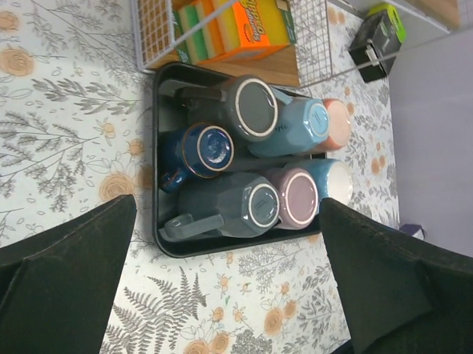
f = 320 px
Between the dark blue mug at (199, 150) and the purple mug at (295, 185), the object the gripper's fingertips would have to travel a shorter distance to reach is the dark blue mug.
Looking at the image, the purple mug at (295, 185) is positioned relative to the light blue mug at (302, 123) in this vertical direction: down.
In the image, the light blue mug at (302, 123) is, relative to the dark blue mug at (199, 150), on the right.
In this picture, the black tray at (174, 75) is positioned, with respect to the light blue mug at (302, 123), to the left.
